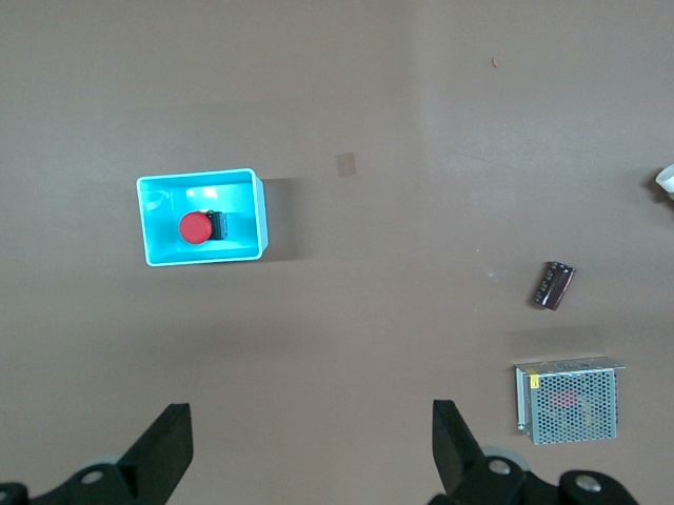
Depth aside, aligning with the red button located at <195, 225> needs a move of 6.3 inches left and 2.8 inches up.
Along the camera's viewing axis, the red button located at <195, 225> is 18.9 inches out.
